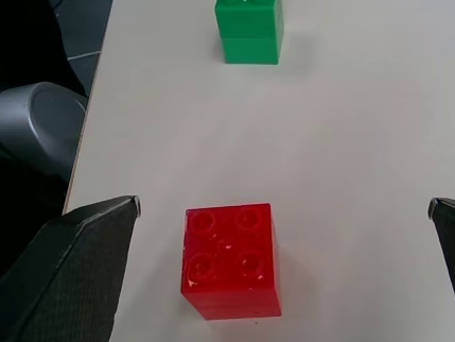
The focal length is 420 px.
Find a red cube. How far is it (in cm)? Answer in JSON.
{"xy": [229, 258], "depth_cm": 13.6}
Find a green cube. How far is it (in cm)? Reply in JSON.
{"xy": [249, 14], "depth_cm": 21.0}
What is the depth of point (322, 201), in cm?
18.3
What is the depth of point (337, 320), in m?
0.15
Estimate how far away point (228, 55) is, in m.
0.23
